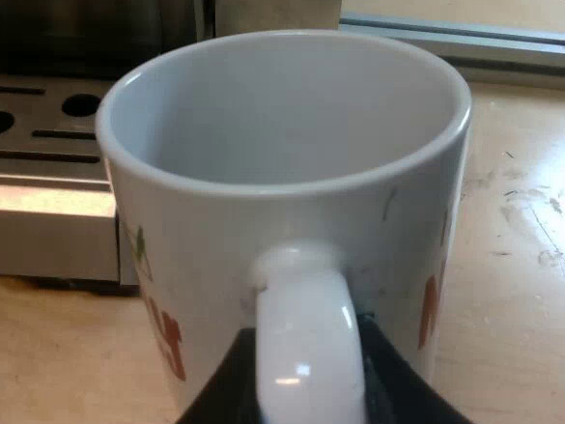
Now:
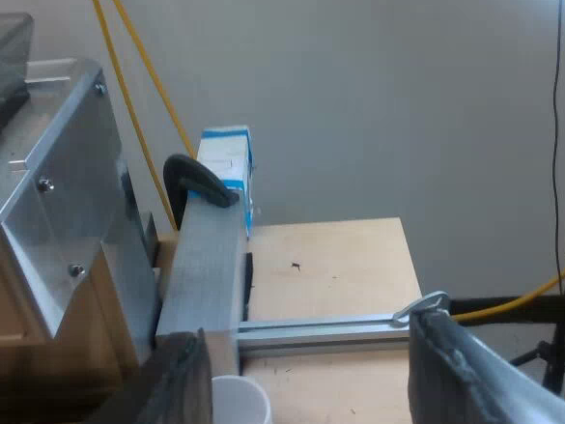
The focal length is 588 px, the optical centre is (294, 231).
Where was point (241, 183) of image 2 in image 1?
out of view
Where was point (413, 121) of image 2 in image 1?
out of view
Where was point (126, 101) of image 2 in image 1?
out of view
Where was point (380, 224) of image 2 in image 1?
out of view
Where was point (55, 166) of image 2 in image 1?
out of view
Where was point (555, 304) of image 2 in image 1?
out of view
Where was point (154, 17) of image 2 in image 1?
out of view
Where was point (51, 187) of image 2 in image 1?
out of view
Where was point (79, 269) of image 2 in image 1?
out of view
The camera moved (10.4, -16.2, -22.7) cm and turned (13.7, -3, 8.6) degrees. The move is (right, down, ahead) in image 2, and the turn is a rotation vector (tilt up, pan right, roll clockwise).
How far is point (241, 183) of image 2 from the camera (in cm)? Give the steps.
In image 1: out of view, so can't triangulate
Estimated depth ≈ 86.2 cm
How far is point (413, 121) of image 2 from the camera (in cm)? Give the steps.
In image 1: out of view, so can't triangulate
Estimated depth ≈ 137.6 cm
